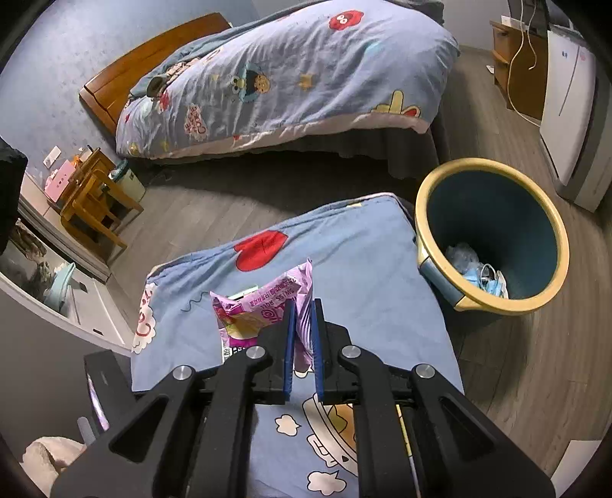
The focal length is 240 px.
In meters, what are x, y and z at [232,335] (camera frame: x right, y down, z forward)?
(-0.058, 0.069, 0.178)

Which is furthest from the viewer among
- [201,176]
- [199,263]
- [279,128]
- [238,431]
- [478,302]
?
[201,176]

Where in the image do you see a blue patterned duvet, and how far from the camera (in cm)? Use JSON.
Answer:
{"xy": [287, 77], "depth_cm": 43.7}

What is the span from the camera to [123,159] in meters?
1.28

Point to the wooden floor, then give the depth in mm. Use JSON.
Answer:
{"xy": [214, 215], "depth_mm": 870}

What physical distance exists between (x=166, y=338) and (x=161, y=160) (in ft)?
4.17

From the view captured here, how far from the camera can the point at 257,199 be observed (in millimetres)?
825

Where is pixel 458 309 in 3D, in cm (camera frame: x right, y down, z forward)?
(17.5, 6.6, 21.7)

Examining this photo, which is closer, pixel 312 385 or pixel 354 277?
pixel 312 385

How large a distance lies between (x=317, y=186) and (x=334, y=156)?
0.15 meters

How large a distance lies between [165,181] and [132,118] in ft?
1.67

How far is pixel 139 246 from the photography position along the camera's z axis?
98.6 centimetres

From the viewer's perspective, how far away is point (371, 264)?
297 millimetres

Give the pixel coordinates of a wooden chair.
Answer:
[96, 199]

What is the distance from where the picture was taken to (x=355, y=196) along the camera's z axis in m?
0.68

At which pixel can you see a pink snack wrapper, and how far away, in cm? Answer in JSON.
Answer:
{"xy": [264, 307], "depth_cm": 14.2}

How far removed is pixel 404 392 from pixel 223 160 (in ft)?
3.96

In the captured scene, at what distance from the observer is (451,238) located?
411 mm

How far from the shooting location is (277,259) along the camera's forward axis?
353 mm

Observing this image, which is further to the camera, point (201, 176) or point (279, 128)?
point (201, 176)

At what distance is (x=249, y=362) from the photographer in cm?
7.2
